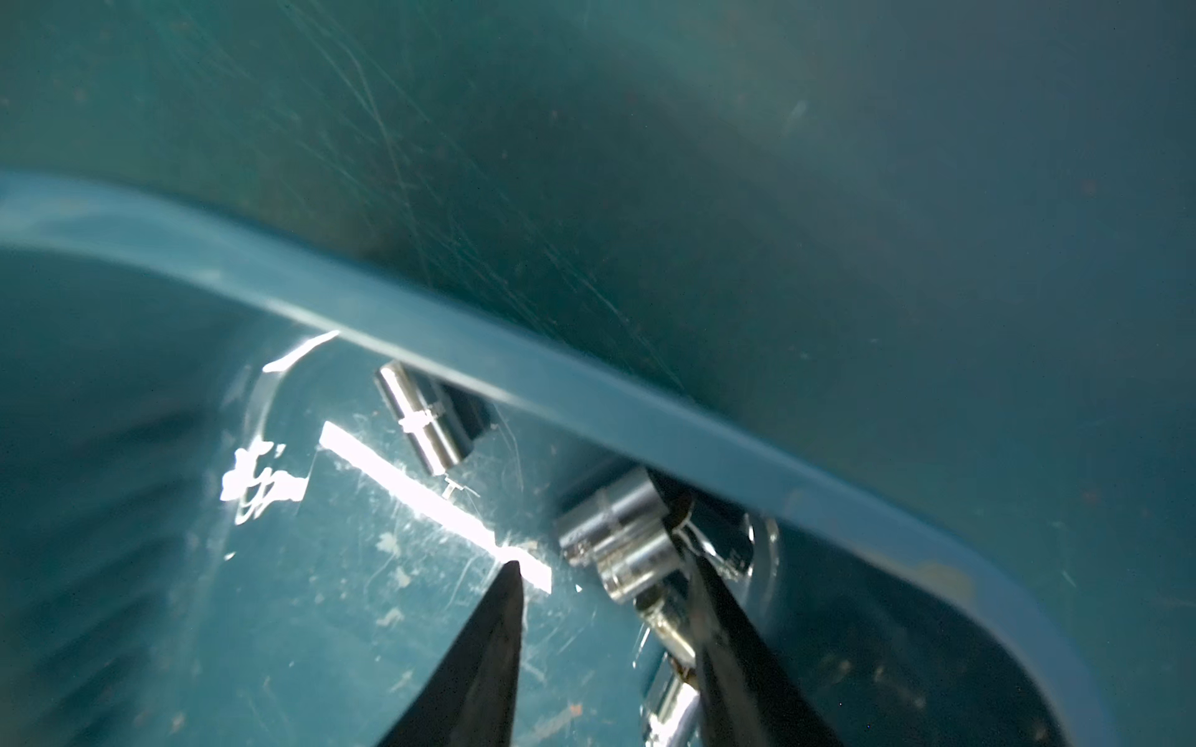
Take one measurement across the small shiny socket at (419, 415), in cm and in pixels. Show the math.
Actual span ≈ 1.2 cm
Opposite edges: (401, 426), (448, 399)
Span in the image = √((448 − 401)² + (426 − 399)²) = 54 px
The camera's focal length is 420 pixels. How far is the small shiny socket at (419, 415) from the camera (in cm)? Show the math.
Distance = focal length × actual span / span in the image = 420 × 1.2 / 54 = 9.3 cm
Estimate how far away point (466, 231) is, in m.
0.10
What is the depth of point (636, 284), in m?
0.10
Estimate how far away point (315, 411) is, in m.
0.10
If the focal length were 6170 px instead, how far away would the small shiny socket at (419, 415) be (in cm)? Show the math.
Distance = focal length × actual span / span in the image = 6170 × 1.2 / 54 = 137.1 cm
